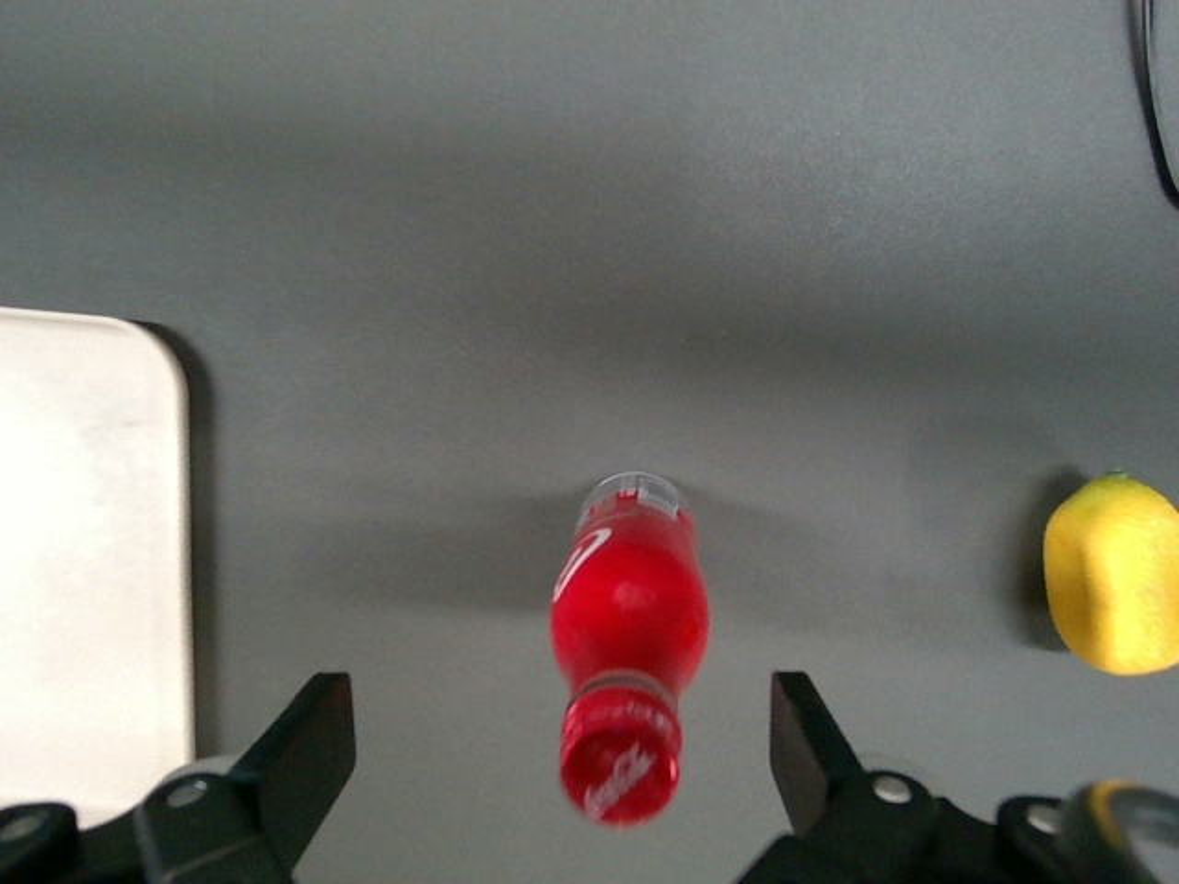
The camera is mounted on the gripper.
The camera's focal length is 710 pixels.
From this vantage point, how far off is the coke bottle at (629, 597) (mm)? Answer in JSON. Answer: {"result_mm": 203}
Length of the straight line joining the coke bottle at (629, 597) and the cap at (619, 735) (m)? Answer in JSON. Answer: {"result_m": 0.054}
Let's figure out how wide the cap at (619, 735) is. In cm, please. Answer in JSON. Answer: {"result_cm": 2.5}
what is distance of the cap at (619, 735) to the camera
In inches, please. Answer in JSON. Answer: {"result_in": 6.0}
